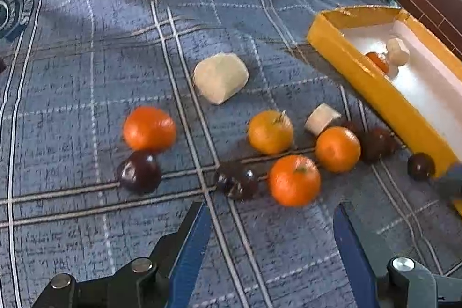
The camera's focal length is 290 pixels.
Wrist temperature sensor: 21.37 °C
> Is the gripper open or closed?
The gripper is open.
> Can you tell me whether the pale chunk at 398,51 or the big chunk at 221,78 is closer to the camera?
The big chunk.
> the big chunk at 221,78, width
0.045 m.
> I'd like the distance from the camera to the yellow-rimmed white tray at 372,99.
0.294 m.
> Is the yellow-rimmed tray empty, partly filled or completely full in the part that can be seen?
Partly filled
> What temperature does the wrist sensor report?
21.37 °C
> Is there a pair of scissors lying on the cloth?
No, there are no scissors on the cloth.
